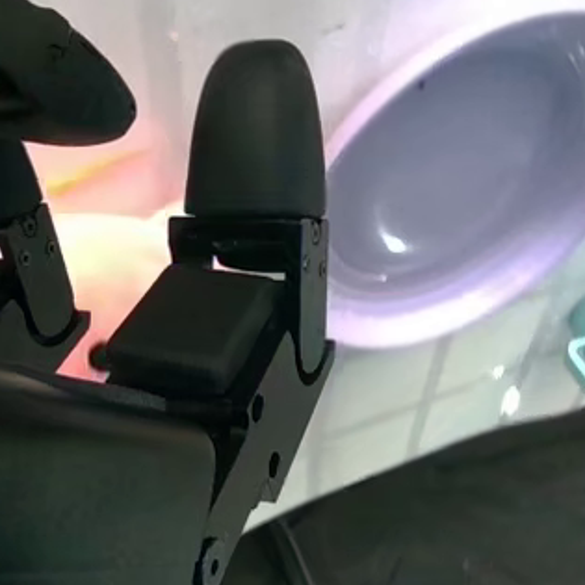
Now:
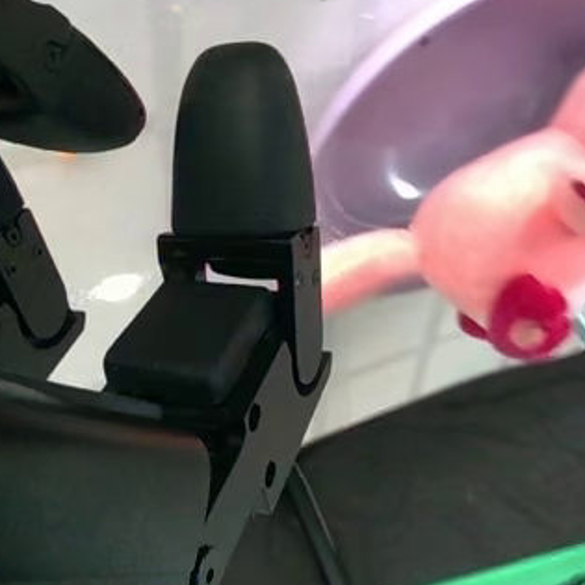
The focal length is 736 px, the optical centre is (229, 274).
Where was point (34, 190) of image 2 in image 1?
hidden
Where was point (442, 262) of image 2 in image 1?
moved
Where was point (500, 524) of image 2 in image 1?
out of view
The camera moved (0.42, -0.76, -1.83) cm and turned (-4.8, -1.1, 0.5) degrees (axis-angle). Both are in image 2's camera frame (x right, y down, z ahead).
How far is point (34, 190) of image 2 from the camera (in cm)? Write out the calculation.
Same point in image 1: hidden, so can't triangulate
Estimated depth ≈ 31.0 cm
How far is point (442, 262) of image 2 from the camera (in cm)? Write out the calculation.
Same point in image 1: it moved, so can't triangulate
Estimated depth ≈ 32.0 cm
